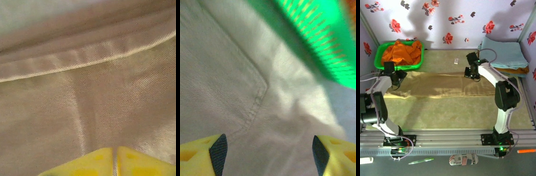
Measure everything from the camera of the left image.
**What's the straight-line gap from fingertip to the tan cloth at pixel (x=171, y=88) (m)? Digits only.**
0.094

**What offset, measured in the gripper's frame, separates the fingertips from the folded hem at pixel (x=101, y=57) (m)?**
left: 0.012, then up: 0.022, then forward: 0.098

